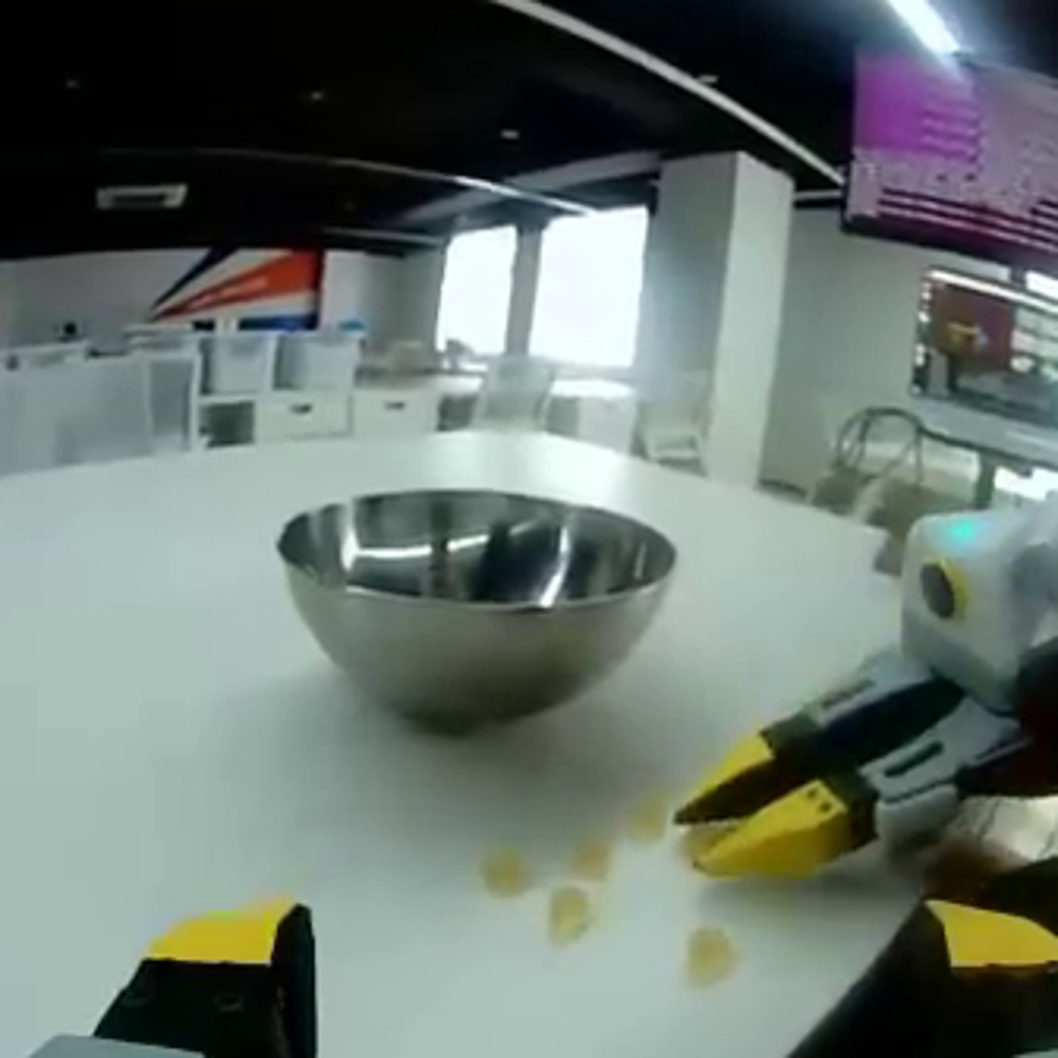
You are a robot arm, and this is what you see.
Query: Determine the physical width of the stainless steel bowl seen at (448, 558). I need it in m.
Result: 0.152 meters
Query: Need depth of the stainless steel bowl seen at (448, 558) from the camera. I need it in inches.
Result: 14.4 inches
